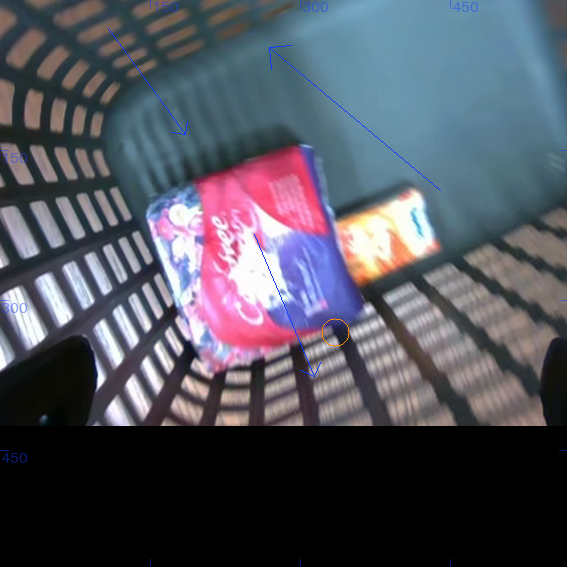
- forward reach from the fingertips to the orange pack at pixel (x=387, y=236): 22 cm
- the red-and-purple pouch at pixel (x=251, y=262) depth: 29 cm
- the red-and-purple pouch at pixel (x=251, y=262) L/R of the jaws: left
